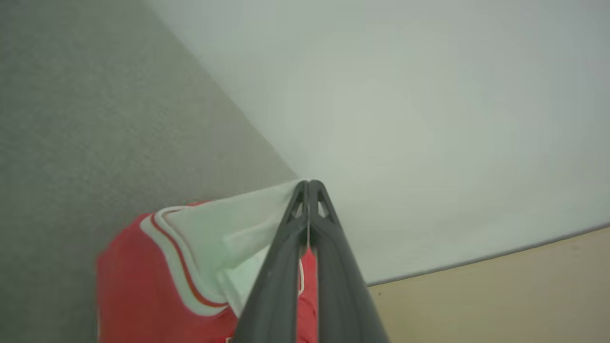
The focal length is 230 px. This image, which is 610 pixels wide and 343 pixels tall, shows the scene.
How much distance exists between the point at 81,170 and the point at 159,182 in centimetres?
6.2

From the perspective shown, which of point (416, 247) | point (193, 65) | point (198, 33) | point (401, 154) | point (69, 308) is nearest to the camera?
point (69, 308)

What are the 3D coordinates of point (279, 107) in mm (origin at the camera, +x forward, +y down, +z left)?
(586, -187, 66)

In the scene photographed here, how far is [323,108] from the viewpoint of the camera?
1.954 ft

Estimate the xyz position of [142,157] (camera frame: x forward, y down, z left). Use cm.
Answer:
(21.0, -2.2, 15.1)

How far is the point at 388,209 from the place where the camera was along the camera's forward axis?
89.6 centimetres

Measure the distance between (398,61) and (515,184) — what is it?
0.63 meters

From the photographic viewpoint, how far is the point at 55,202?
0.14 m

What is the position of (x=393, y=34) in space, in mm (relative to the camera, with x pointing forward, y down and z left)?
(482, -313, -186)

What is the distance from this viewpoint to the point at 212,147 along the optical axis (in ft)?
1.02

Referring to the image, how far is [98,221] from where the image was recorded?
16.4cm

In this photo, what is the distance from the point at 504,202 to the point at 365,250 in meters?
0.58

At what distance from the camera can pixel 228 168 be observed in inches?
12.86

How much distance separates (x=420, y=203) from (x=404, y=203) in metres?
0.06

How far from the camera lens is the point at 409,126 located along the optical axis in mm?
641

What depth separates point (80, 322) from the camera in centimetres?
13.8

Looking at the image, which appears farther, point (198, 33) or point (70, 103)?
point (198, 33)

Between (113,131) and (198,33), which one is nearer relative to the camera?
(113,131)

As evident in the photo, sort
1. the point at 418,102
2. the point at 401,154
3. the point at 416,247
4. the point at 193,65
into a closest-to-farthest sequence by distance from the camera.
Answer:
the point at 193,65 < the point at 418,102 < the point at 401,154 < the point at 416,247

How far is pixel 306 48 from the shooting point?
1.618ft

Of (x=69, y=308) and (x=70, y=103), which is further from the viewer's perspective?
(x=70, y=103)

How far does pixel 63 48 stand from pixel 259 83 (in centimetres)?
39.1

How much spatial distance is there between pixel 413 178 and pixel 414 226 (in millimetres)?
292
